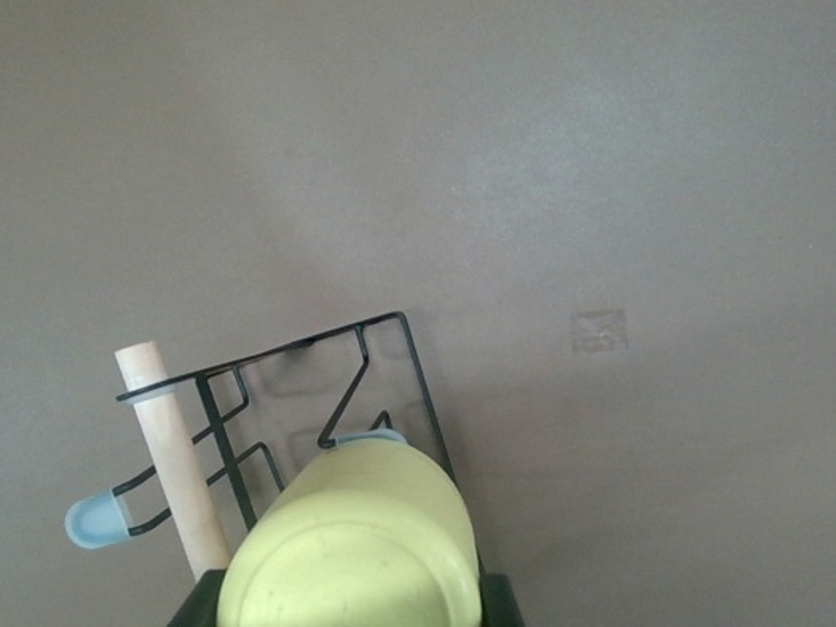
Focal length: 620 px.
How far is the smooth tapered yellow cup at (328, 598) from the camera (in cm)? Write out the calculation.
Physical size ≈ 5.5 cm
Edges: (219, 598), (481, 598)
Size in the image = 481 - 219 = 262 px
Depth = focal length * physical size / size in the image = 620 * 5.5 / 262 = 13.0 cm
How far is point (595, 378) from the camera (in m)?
0.35
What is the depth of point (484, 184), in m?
0.34
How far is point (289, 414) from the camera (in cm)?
37.5
